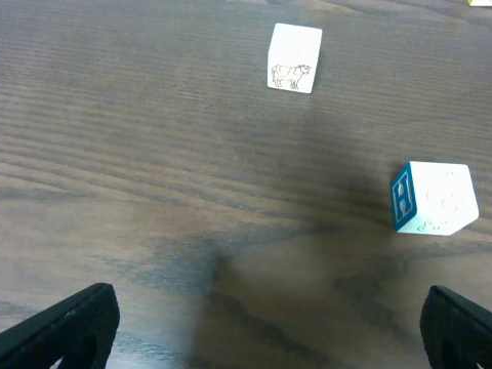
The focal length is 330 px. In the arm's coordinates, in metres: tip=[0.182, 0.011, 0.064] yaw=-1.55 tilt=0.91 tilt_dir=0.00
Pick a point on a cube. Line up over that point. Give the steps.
Cube: pixel (432, 189)
Spot straight below the gripper: (260, 322)
Error right in the picture ≈ 0.084 m
Error up in the picture ≈ 0.060 m
Picture right, in the arm's axes = (cos(yaw), sin(yaw)) = (cos(-1.55), sin(-1.55)) = (0.021, -1.000)
Picture up, in the arm's axes = (-sin(yaw), cos(yaw)) = (1.000, 0.021)
Move = error right × picture right + error up × picture up = 0.084 × (0.021, -1.000) + 0.060 × (1.000, 0.021) = (0.062, -0.083) m
Target = tip + move = (0.182, 0.011) + (0.062, -0.083) = (0.244, -0.072) m
Length of the move = √(0.062² + (-0.083)²) = 0.104 m
Lined up before the move (within 0.02 m)? 0.104 ≥ 0.02, so no
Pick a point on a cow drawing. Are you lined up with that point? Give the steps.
Cow drawing: pixel (283, 73)
Spot straight below the gripper: (260, 322)
Error right in the picture ≈ 0.012 m
Error up in the picture ≈ 0.148 m
Picture right, in the arm's axes = (cos(yaw), sin(yaw)) = (cos(-1.55), sin(-1.55)) = (0.021, -1.000)
Picture up, in the arm's axes = (-sin(yaw), cos(yaw)) = (1.000, 0.021)
Move = error right × picture right + error up × picture up = 0.012 × (0.021, -1.000) + 0.148 × (1.000, 0.021) = (0.148, -0.009) m
Target = tip + move = (0.182, 0.011) + (0.148, -0.009) = (0.330, 0.002) m
Length of the move = √(0.148² + (-0.009)²) = 0.148 m
Lined up (within 0.02 m)? 0.148 ≥ 0.02, so no
